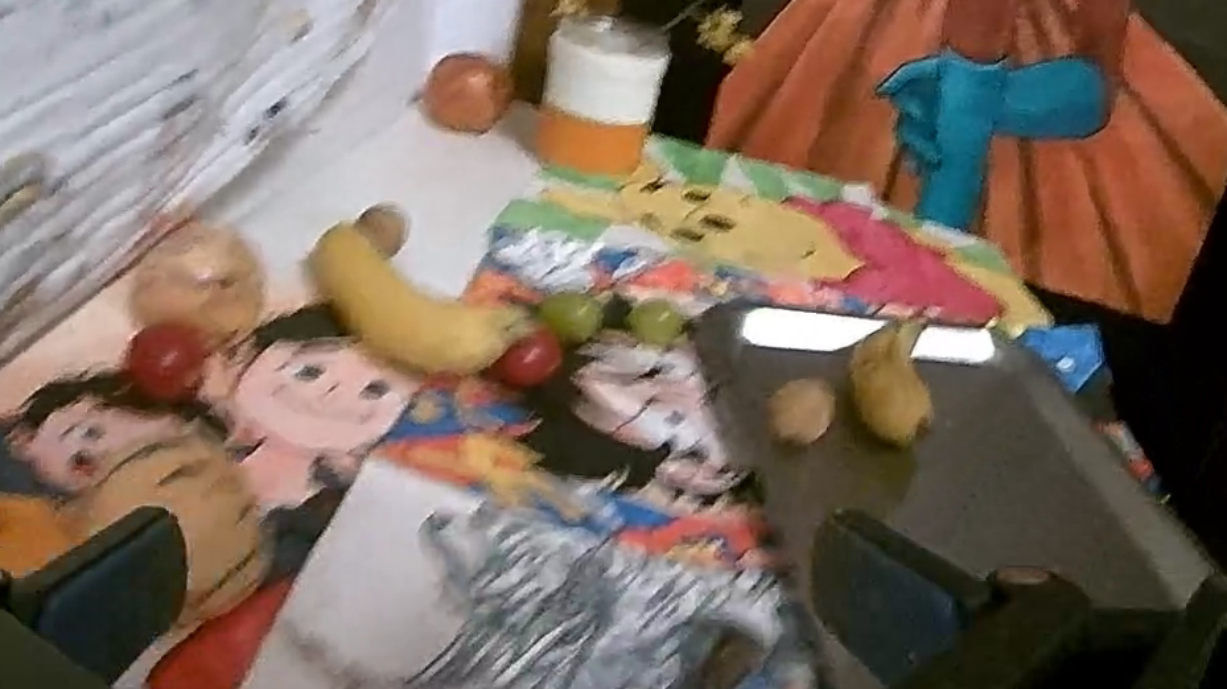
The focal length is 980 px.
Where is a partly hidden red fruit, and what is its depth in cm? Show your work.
Location: (169, 357)
Edge pixels: (156, 402), (174, 322)
Size in the image = sqrt((174 - 156)^2 + (402 - 322)^2) = 82 px
True size ≈ 3.0 cm
Distance from the camera = focal length * true size / size in the image = 980 * 3.0 / 82 = 35.9 cm
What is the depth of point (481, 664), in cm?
25.7
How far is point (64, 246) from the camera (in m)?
0.315
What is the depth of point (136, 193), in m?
0.357
